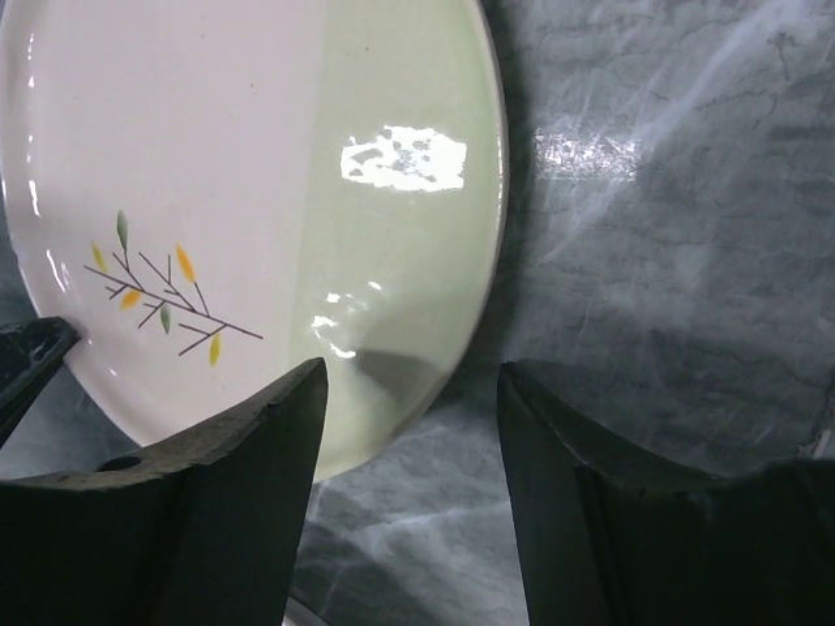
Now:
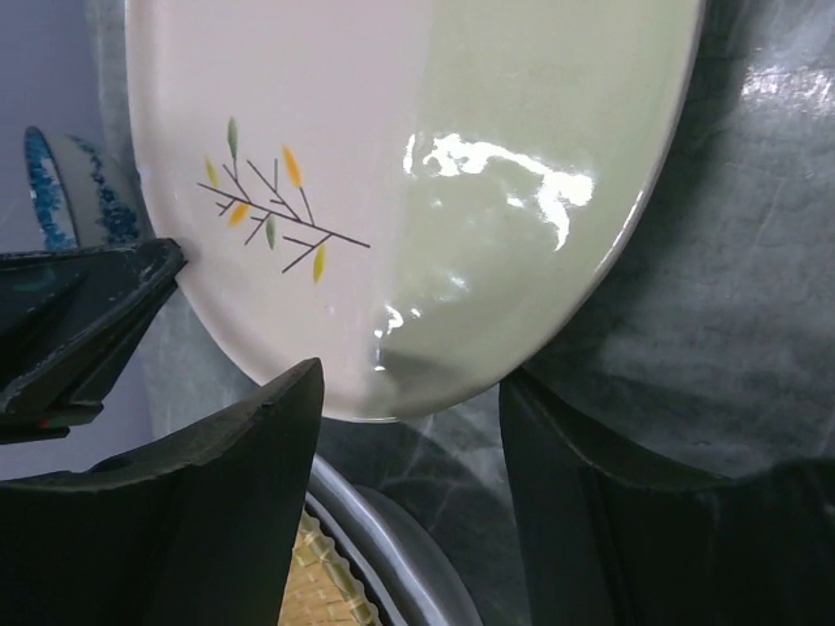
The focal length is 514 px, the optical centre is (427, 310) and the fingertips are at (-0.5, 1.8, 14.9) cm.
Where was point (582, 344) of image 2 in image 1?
[454, 426]
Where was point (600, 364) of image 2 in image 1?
[472, 439]
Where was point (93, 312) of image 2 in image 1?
out of view
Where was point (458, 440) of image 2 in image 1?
[346, 521]
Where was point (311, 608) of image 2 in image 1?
out of view
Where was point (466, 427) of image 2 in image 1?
[353, 508]
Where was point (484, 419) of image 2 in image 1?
[371, 498]
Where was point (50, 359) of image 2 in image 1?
out of view
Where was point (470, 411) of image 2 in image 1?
[356, 492]
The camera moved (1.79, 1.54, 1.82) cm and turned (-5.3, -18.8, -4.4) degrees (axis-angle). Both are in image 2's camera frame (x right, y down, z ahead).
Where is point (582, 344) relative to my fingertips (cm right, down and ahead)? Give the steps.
In image 1: (454, 426)
Lens distortion: small
Corrected for the turn = (454, 426) rotated by (5.3, 18.8, 4.4) degrees = (623, 392)
Shift in y = 392 − 344 = 48 px
Pixels from centre = 392 − 310 = 82 px
Depth = (focal length × move down − pixels from centre × move ahead) ÷ shift = (514 × 1.54 − 82 × 1.82) ÷ 48 = (791.56 − 149.24) ÷ 48 = 642.32 ÷ 48 = 13.4 cm
Right of the camera = (x − centre x) × depth ÷ focal length = (582 − 427) × 13.4 ÷ 514 = 4.0 cm
Down from the camera = (y − centre y) × depth ÷ focal length = (344 − 310) × 13.4 ÷ 514 = 0.9 cm
Offset = (right, down, depth) − fingertips = (4.0, 0.9, 13.4) − (-0.5, 1.8, 14.9) = (4.5, -0.9, -1.5) cm
Between the fingers? maybe
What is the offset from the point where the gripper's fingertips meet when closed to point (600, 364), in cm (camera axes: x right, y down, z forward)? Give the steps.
In image 1: (472, 439)
Lens distortion: small
Corrected for the turn = (472, 439) rotated by (5.3, 18.8, 4.4) degrees = (642, 408)
Shift in y = 408 − 364 = 44 px
Pixels from centre = 408 − 310 = 98 px
Depth = (focal length × move down − pixels from centre × move ahead) ÷ shift = (514 × 1.54 − 98 × 1.82) ÷ 44 = (791.56 − 178.36) ÷ 44 = 613.2 ÷ 44 = 13.9 cm
Right of the camera = (x − centre x) × depth ÷ focal length = (600 − 427) × 13.9 ÷ 514 = 4.7 cm
Down from the camera = (y − centre y) × depth ÷ focal length = (364 − 310) × 13.9 ÷ 514 = 1.5 cm
Offset = (right, down, depth) − fingertips = (4.7, 1.5, 13.9) − (-0.5, 1.8, 14.9) = (5.2, -0.3, -1.0) cm
Between the fingers? no
